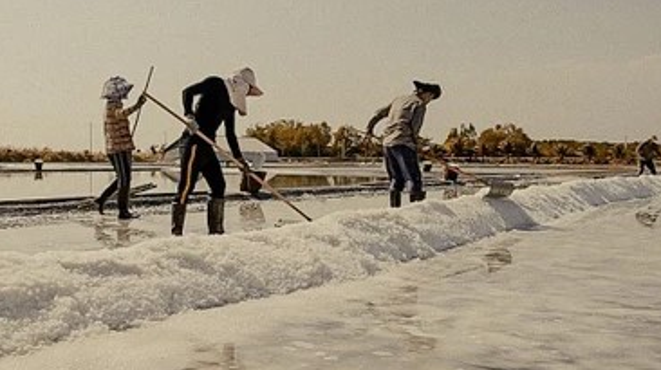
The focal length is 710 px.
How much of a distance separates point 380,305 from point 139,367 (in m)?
2.02

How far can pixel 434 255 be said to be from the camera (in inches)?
302

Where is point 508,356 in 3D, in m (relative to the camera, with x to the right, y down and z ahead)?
(0.86, 0.84, 3.64)

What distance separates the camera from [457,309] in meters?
4.78

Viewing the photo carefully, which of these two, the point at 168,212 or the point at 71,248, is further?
the point at 168,212

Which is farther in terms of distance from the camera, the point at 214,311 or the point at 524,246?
the point at 524,246

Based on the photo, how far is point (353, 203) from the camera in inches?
550

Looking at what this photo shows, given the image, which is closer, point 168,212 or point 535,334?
point 535,334

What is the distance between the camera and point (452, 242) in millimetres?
8532

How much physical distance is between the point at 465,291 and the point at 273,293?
1.43 m

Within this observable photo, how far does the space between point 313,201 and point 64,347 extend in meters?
10.6

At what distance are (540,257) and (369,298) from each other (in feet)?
10.2

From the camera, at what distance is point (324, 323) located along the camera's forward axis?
4.26 m

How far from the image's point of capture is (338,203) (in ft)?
45.6

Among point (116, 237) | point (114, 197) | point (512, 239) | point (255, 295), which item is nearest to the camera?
point (255, 295)

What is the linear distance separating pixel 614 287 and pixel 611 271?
0.90 metres

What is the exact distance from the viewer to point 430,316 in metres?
4.53

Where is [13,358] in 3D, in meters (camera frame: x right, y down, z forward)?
(-1.52, 0.83, 3.29)

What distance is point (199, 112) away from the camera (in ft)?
25.1

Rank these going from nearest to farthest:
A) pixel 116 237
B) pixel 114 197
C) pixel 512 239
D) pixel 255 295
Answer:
pixel 255 295, pixel 116 237, pixel 512 239, pixel 114 197

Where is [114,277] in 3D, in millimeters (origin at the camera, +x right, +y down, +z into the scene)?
(-1361, 582, 4389)

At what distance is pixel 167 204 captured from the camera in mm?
12979

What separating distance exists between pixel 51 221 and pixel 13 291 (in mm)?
6208
